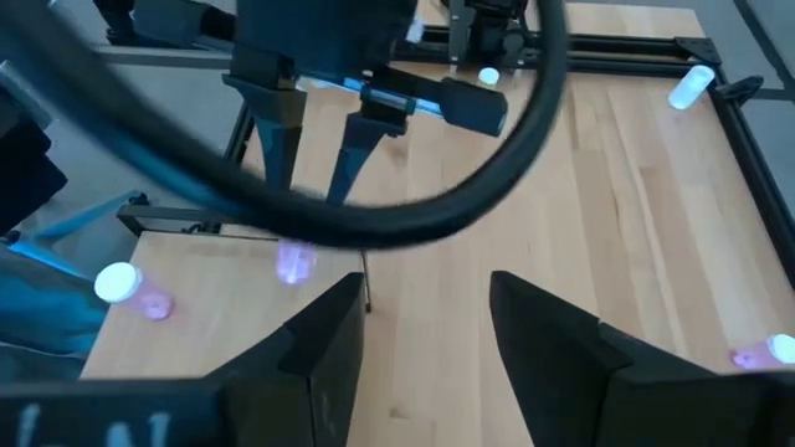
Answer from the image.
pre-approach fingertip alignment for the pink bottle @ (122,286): Left 0.196 meters / down 0.080 meters.
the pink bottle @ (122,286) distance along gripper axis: 0.137 meters.
